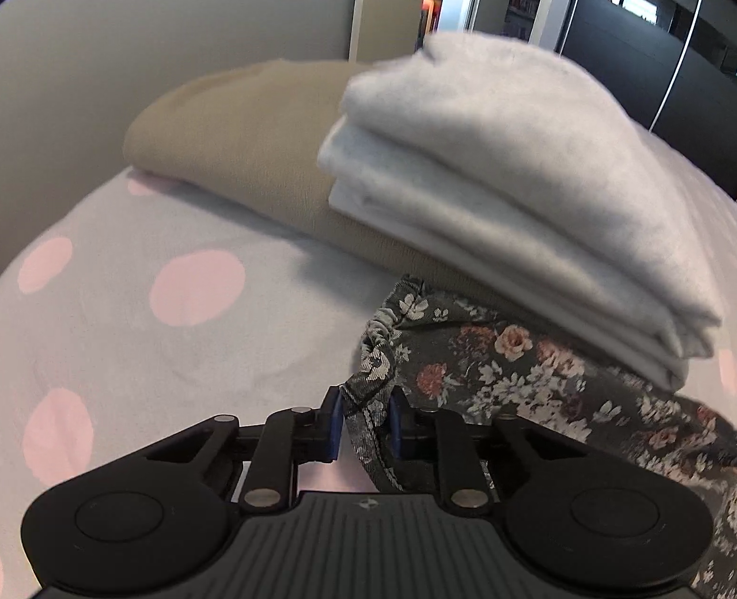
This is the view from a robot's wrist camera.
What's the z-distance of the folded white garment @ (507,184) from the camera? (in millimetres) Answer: 162 mm
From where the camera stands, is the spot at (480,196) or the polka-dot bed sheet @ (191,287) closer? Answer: The spot at (480,196)
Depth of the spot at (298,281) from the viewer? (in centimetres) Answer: 23.5 cm
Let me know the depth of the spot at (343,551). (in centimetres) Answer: 4.7 cm
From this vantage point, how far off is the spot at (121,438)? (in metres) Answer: 0.154 m
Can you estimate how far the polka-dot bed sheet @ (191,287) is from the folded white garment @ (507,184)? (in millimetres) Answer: 207 mm
